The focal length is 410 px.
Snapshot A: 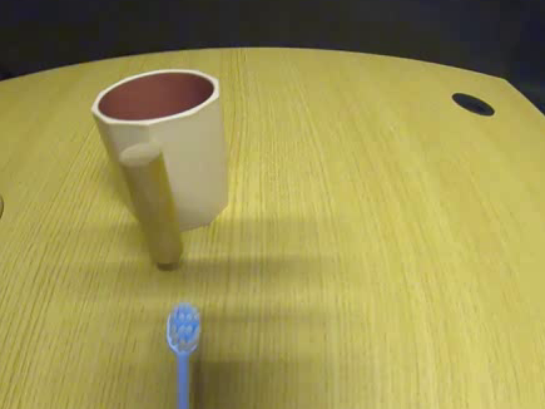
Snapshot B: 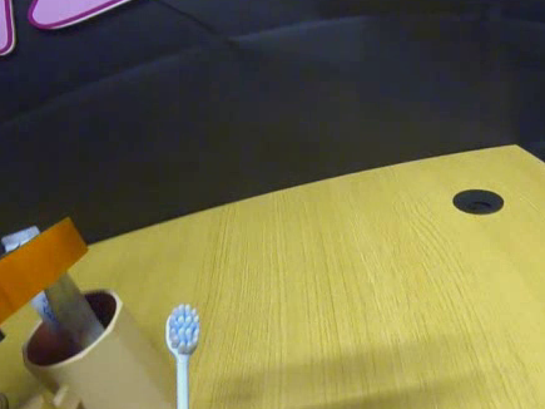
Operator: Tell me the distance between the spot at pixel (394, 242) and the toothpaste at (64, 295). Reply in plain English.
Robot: Taking depth into account, the spot at pixel (394, 242) and the toothpaste at (64, 295) are 10.7 in apart.
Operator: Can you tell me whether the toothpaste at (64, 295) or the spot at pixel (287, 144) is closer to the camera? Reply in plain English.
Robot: Looking at the toothpaste at (64, 295) and the spot at pixel (287, 144), the camera sits closer to the toothpaste at (64, 295).
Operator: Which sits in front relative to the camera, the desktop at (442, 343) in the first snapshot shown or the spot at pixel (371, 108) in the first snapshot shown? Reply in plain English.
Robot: For the desktop at (442, 343) in the first snapshot shown versus the spot at pixel (371, 108) in the first snapshot shown, closer to the camera is the desktop at (442, 343) in the first snapshot shown.
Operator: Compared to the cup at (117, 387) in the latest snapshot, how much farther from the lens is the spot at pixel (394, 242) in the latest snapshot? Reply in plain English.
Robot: Relative to the camera, the spot at pixel (394, 242) in the latest snapshot is deeper than the cup at (117, 387) in the latest snapshot by 6.0 in.
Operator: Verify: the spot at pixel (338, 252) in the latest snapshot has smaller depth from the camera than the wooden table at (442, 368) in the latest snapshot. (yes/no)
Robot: No.
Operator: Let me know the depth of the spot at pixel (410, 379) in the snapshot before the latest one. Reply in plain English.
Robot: Looking through the camera, the spot at pixel (410, 379) in the snapshot before the latest one is about 7.8 in away.
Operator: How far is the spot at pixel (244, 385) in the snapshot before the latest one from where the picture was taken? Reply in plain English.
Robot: The spot at pixel (244, 385) in the snapshot before the latest one sits 7.5 in from the camera.
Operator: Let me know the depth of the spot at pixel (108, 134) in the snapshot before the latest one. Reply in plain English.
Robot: The distance between the lens and the spot at pixel (108, 134) in the snapshot before the latest one is 8.8 in.
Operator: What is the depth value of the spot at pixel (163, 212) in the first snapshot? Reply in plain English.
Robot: The spot at pixel (163, 212) in the first snapshot lies at roughly 8.0 in from the camera.
